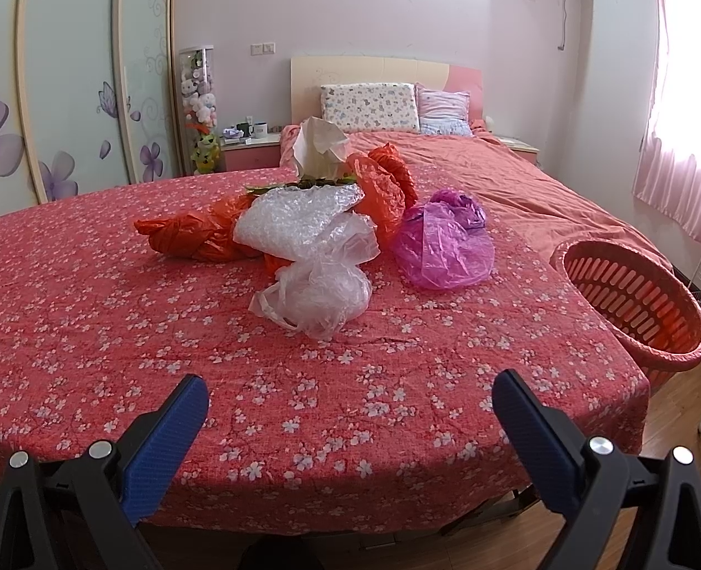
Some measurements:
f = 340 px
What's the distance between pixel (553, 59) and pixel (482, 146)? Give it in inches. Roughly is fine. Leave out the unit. 60
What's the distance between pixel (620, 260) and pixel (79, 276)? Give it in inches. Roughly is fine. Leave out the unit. 31
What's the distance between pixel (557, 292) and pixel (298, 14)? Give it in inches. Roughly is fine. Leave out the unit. 100
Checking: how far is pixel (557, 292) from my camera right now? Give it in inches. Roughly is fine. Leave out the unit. 13
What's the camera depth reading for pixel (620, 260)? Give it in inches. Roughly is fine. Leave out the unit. 18
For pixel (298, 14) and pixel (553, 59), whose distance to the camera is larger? pixel (553, 59)
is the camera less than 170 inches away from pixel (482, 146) Yep
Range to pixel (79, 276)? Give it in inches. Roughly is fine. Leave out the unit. 13
